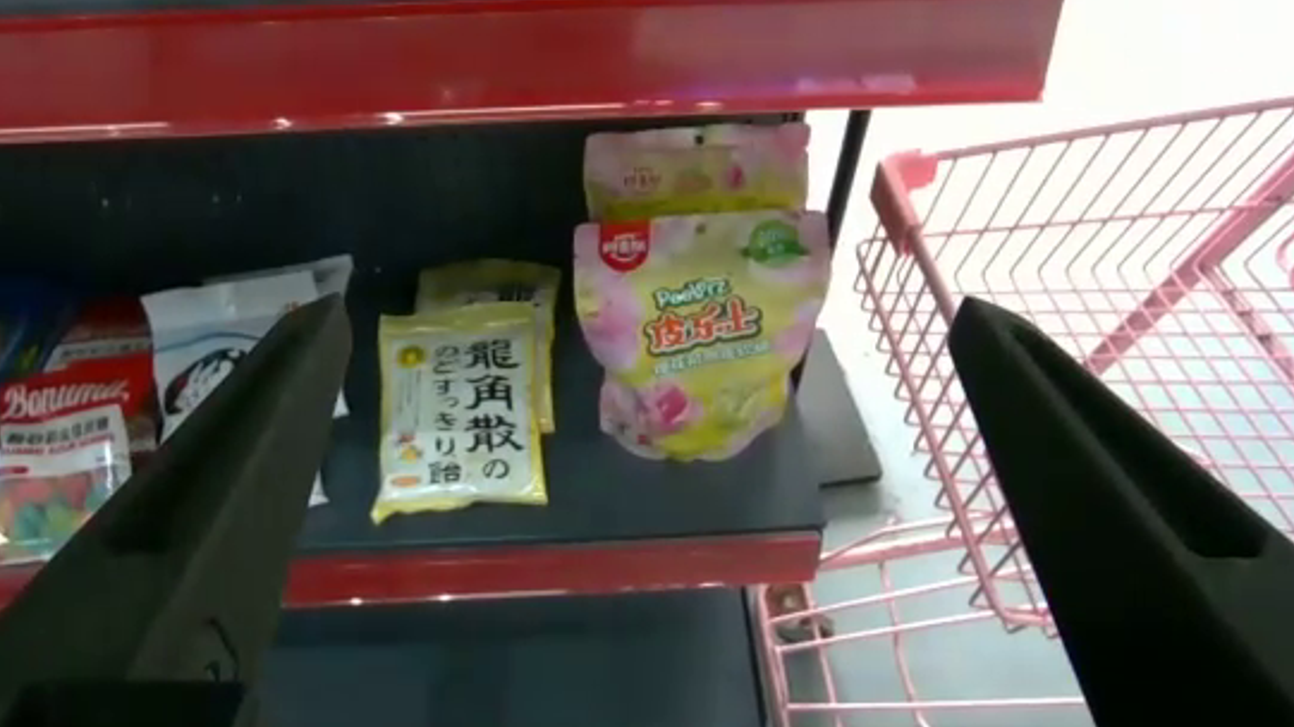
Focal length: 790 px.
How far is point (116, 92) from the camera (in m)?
0.263
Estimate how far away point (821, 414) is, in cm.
120.4
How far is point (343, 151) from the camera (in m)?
0.652
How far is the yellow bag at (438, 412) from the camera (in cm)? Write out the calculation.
True size: about 11.7 cm
Edges: (385, 416), (533, 407)
Apparent size = sqrt((533 - 385)^2 + (416 - 407)^2) = 148 px
Depth = focal length * true size / apparent size = 790 * 11.7 / 148 = 62.5 cm
